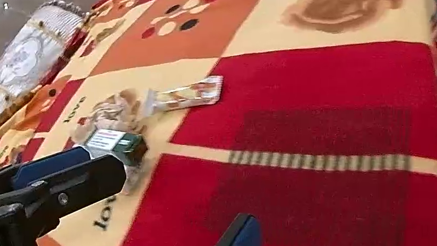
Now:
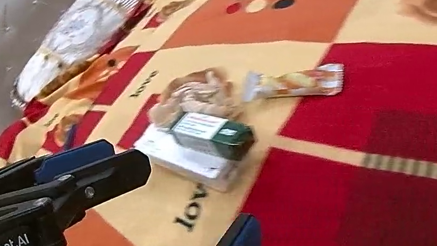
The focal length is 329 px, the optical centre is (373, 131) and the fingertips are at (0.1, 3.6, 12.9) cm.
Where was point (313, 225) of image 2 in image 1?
[189, 215]
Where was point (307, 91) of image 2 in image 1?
[192, 102]
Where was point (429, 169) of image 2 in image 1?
[280, 160]
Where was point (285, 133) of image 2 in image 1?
[174, 140]
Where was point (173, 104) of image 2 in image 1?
[90, 123]
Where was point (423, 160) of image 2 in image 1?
[277, 152]
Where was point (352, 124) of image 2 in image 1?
[225, 126]
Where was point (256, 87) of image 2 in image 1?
[153, 103]
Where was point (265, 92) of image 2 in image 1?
[159, 106]
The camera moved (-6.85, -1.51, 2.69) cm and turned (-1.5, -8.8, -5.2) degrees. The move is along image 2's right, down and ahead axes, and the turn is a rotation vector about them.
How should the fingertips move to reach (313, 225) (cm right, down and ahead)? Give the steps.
Same point in image 1: (189, 215)
Lens distortion: too large to triangulate
Depth ≈ 20.0 cm
Right of the camera ≈ -3.8 cm
Down from the camera ≈ 6.0 cm
Offset = (right, down, depth) − fingertips = (-3.8, 6.0, 20.0) − (0.1, 3.6, 12.9) = (-3.9, 2.4, 7.1) cm
Between the fingers? no
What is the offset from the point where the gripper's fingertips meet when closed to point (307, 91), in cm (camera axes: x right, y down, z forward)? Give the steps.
Same point in image 1: (192, 102)
Lens distortion: too large to triangulate
Depth ≈ 27.6 cm
Right of the camera = (x − centre x) × depth ÷ focal length = (307 − 373) × 27.6 ÷ 329 = -5.5 cm
Down from the camera = (y − centre y) × depth ÷ focal length = (91 − 131) × 27.6 ÷ 329 = -3.4 cm
Offset = (right, down, depth) − fingertips = (-5.5, -3.4, 27.6) − (0.1, 3.6, 12.9) = (-5.6, -7.0, 14.7) cm
Between the fingers? no
